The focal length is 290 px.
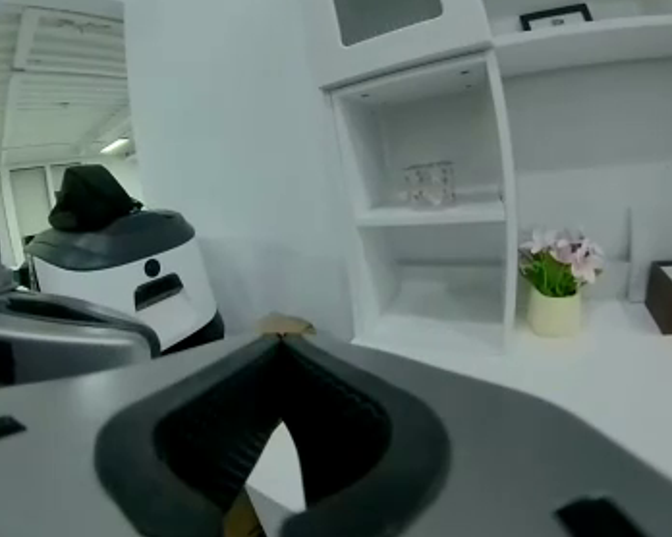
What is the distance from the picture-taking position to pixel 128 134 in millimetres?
3881

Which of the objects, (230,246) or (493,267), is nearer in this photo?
(493,267)

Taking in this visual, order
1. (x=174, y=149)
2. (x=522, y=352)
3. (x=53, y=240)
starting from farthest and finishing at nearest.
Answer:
(x=174, y=149)
(x=53, y=240)
(x=522, y=352)

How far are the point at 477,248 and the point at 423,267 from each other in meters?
0.143

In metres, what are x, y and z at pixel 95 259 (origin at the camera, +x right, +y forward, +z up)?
(-0.618, 0.613, -0.008)

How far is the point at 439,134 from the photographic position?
0.621m

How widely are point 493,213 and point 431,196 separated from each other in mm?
106

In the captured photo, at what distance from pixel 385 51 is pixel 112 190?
2.500 feet

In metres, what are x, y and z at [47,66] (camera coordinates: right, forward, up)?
(-2.609, 1.427, 1.700)

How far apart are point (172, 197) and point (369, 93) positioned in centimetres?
111.5

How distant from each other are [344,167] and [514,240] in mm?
312

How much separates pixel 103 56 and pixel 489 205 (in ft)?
10.628

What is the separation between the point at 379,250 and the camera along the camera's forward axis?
655mm

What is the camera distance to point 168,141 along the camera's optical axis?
110.3 centimetres

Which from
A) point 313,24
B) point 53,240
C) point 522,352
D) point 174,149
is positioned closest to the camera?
point 313,24

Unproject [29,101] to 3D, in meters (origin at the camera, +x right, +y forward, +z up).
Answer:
(-3.482, 1.846, 1.716)

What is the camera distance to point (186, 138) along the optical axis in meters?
1.033

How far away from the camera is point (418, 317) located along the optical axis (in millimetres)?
654

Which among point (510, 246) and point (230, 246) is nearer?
point (510, 246)

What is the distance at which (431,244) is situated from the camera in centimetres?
73.6

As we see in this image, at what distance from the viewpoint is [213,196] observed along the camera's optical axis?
41.64 inches

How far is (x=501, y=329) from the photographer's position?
0.565 metres
